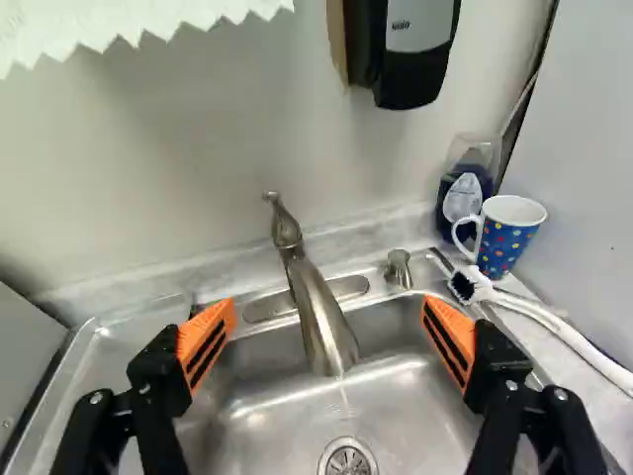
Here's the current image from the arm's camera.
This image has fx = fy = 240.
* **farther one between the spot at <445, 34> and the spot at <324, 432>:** The spot at <324, 432>
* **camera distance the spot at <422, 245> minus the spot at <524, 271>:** 0.11m
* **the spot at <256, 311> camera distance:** 0.47m
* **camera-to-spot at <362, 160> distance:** 0.44m
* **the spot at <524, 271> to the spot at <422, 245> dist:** 0.19m
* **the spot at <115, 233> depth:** 0.43m
